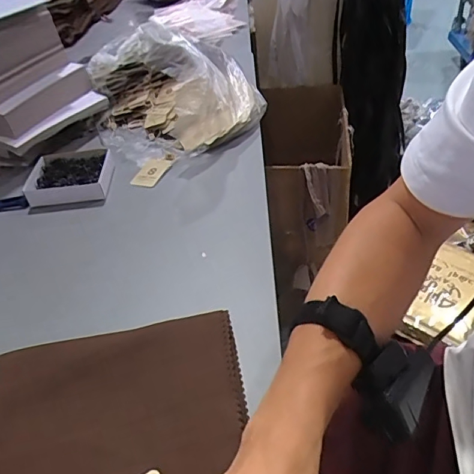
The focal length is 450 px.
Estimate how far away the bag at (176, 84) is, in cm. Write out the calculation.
Endpoints: (96, 89), (258, 91)
Actual span ≈ 27.0 cm
Span in the image = √((258 − 96)² + (91 − 89)²) = 162 px
Depth = focal length × actual span ÷ span in the image = 450 × 27.0 ÷ 162 = 75.0 cm
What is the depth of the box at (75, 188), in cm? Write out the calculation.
Endpoints: (25, 183), (113, 173)
Actual span ≈ 12.7 cm
Span in the image = √((113 − 25)² + (183 − 173)²) = 89 px
Depth = focal length × actual span ÷ span in the image = 450 × 12.7 ÷ 89 = 64.2 cm
